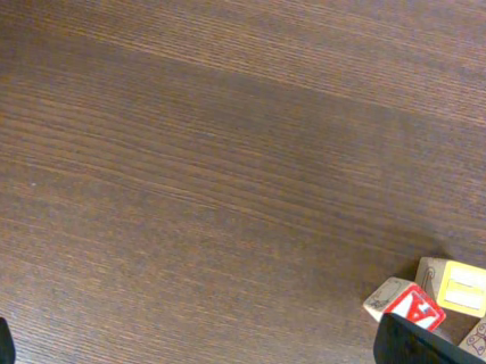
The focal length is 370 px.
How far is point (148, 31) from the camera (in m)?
0.289
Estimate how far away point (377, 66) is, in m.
0.278
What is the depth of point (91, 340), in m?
0.271
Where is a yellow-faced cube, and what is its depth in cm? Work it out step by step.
Pixel: (458, 283)
Edges: (447, 308), (459, 262)
Size in pixels = sqrt((459 - 447)^2 + (308 - 262)^2) = 48 px
Actual size: about 3.0 cm
Distance = focal length * actual size / size in pixels = 370 * 3.0 / 48 = 23.1 cm
